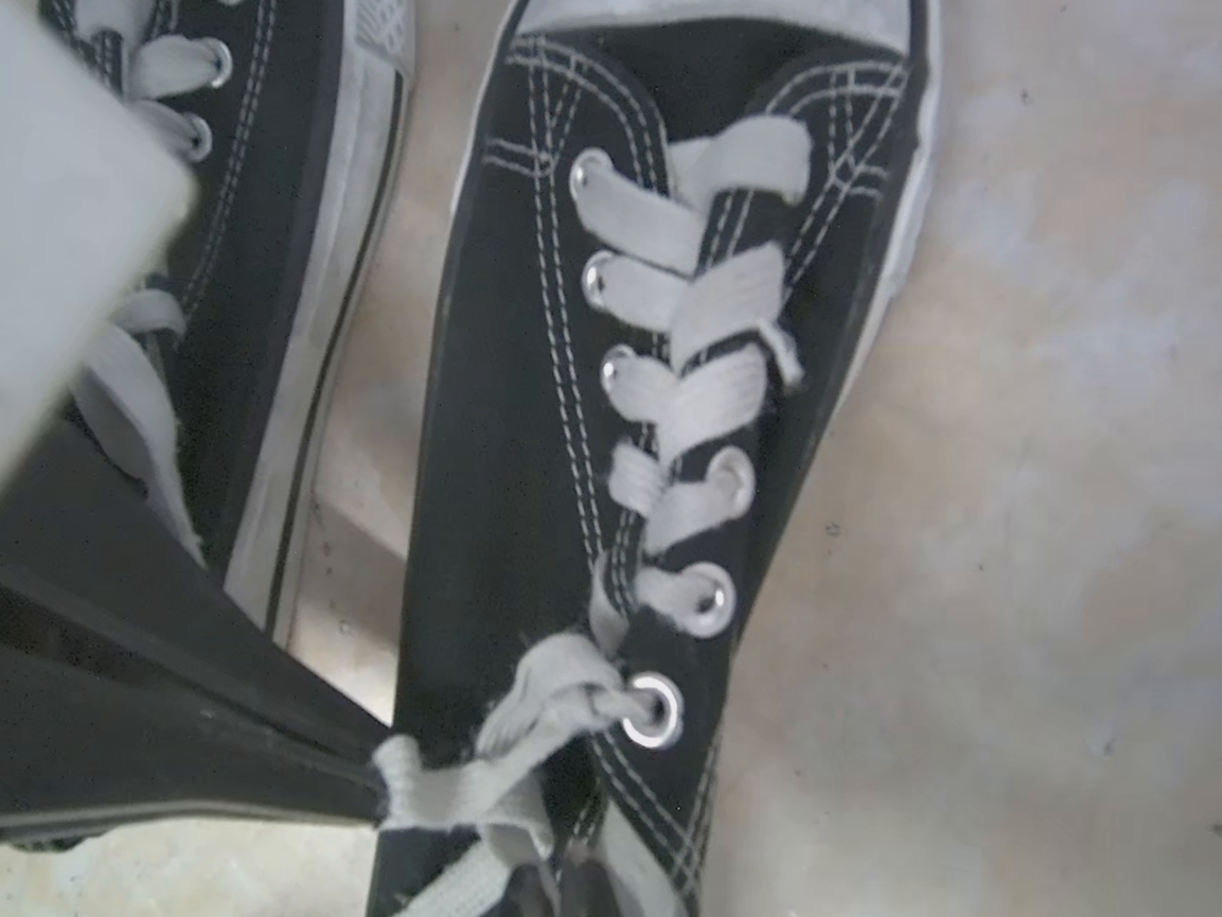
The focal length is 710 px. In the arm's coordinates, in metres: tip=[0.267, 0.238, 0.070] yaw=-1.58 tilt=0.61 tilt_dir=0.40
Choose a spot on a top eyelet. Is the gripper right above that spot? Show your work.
Top eyelet: pixel (653, 707)
Where the gripper would land: (588, 824)
Offset right in the image ≈ 0.011 m
Offset up in the image ≈ 0.018 m
Image right, in the arm's axes = (cos(yaw), sin(yaw)) = (cos(-1.58), sin(-1.58)) = (-0.009, -1.000)
Image up, in the arm's axes = (-sin(yaw), cos(yaw)) = (1.000, -0.009)
Move = offset right · image right + offset up · image up = 0.011 · (-0.009, -1.000) + 0.018 · (1.000, -0.009) = (0.018, -0.011) m
Goal = tip + move = (0.267, 0.238) + (0.018, -0.011) = (0.285, 0.227) m
Distance to move = √(0.018² + (-0.011)²) = 0.021 m
Lined up (within 0.02 m)? 0.021 ≥ 0.02, so no
